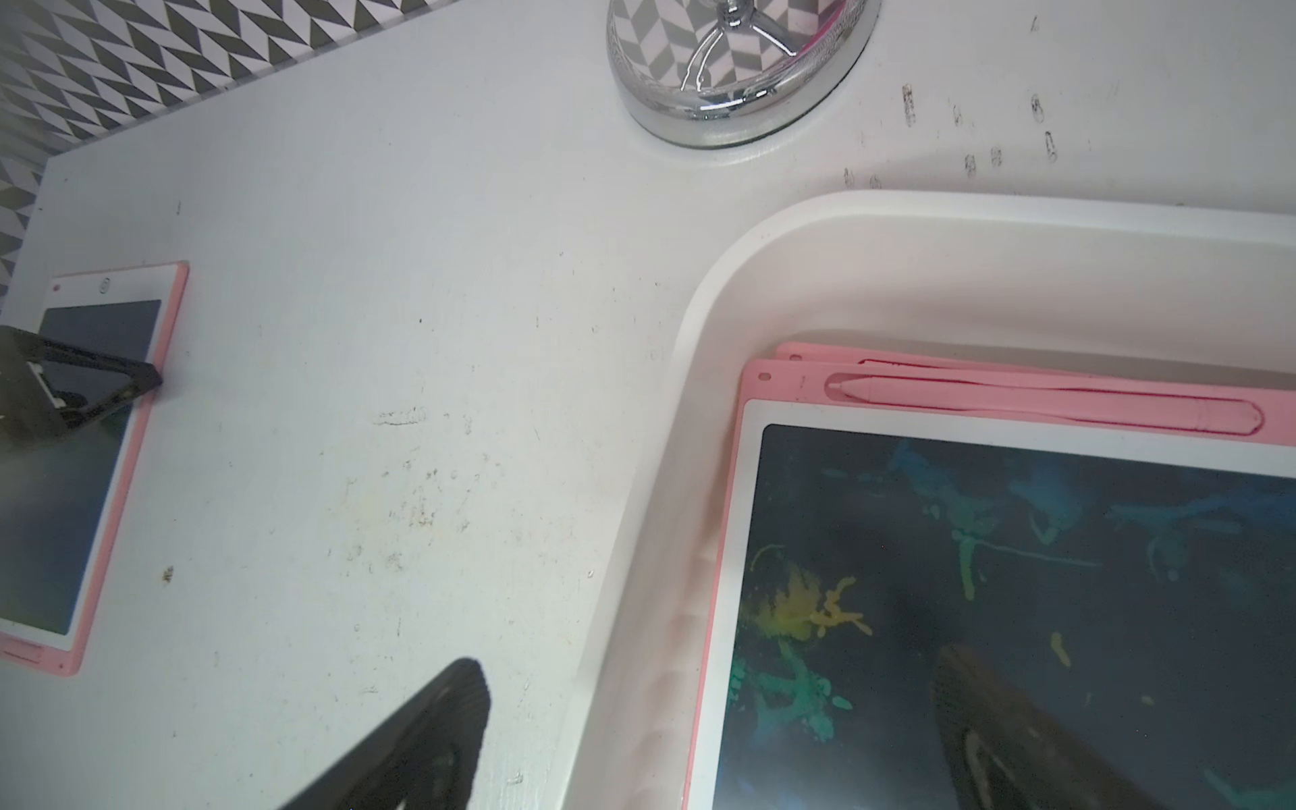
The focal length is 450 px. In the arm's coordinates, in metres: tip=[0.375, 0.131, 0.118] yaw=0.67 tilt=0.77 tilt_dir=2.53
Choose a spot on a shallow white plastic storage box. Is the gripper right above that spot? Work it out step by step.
Shallow white plastic storage box: at (807, 279)
Where the gripper would land: (713, 619)
Error right in the picture ~ 0.040 m
Error up in the picture ~ 0.115 m
Picture right, in the arm's axes = (cos(yaw), sin(yaw)) = (cos(0.67), sin(0.67)) = (0.784, 0.621)
Picture up, in the arm's axes = (-sin(yaw), cos(yaw)) = (-0.621, 0.784)
Move = error right * picture right + error up * picture up = 0.040 * (0.784, 0.621) + 0.115 * (-0.621, 0.784) = (-0.040, 0.115) m
New position = tip + move = (0.375, 0.131) + (-0.040, 0.115) = (0.335, 0.246) m
Length of the move = sqrt((-0.040)**2 + 0.115**2) = 0.122 m
Lined up (within 0.02 m)? 0.122 >= 0.02, so no
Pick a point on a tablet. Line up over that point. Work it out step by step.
Tablet: at (1082, 541)
Where the gripper would land: (713, 619)
Error right in the picture ~ 0.113 m
Error up in the picture ~ 0.025 m
Picture right, in the arm's axes = (cos(yaw), sin(yaw)) = (cos(0.67), sin(0.67)) = (0.784, 0.621)
Picture up, in the arm's axes = (-sin(yaw), cos(yaw)) = (-0.621, 0.784)
Move = error right * picture right + error up * picture up = 0.113 * (0.784, 0.621) + 0.025 * (-0.621, 0.784) = (0.073, 0.090) m
New position = tip + move = (0.375, 0.131) + (0.073, 0.090) = (0.448, 0.221) m
Length of the move = sqrt(0.073**2 + 0.090**2) = 0.116 m
Lined up to begin with (within 0.02 m)? 0.116 >= 0.02, so no
